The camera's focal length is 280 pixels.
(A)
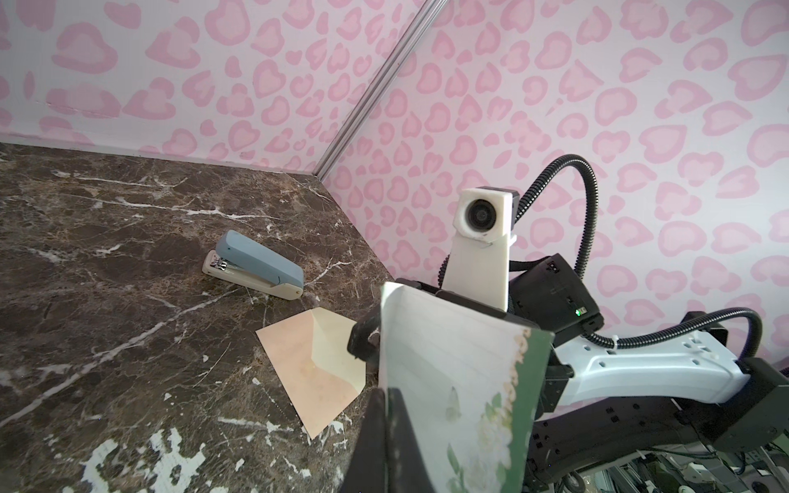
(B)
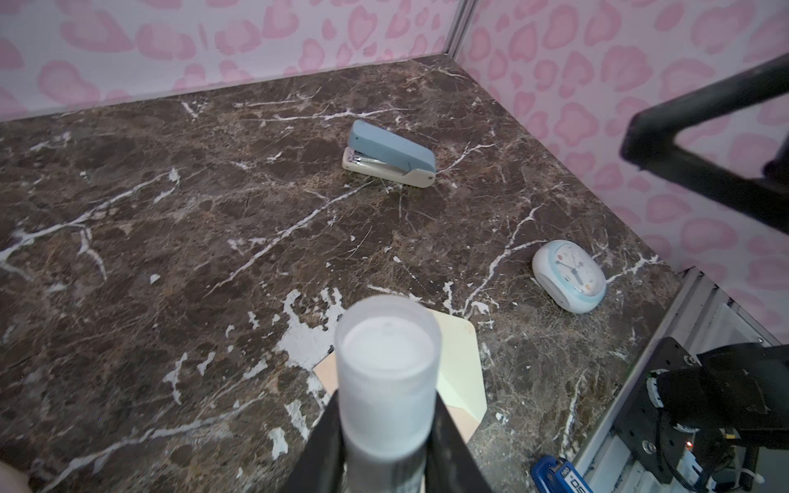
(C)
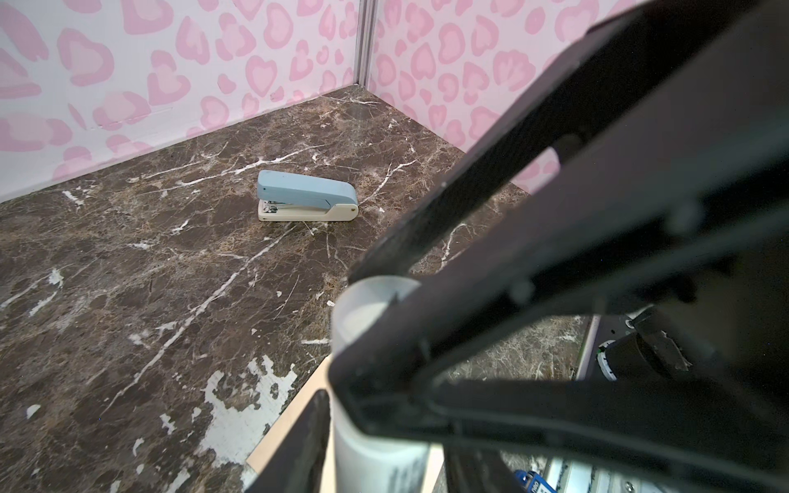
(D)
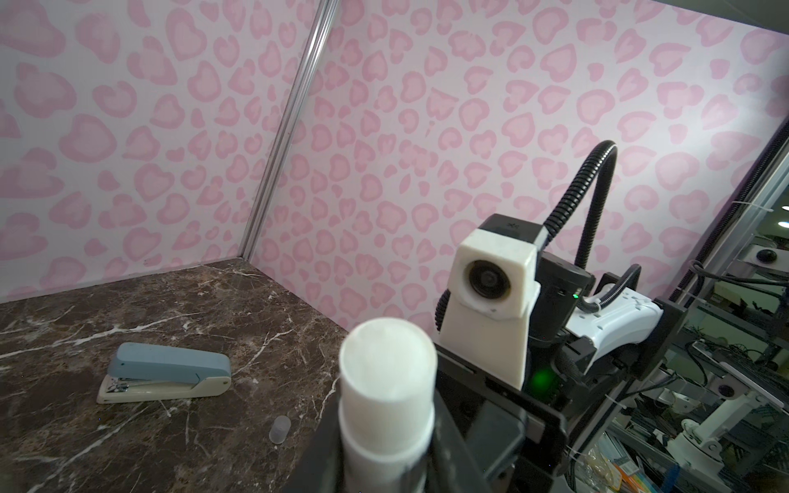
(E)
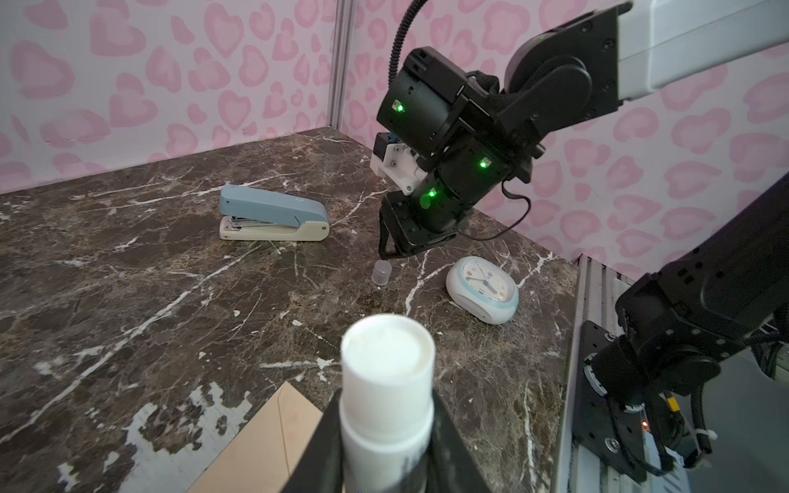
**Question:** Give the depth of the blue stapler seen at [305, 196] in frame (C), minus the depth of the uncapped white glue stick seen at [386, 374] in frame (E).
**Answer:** 0.343 m

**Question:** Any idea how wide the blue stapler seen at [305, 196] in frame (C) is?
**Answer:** 0.066 m

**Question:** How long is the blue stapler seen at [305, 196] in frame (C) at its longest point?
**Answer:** 0.141 m

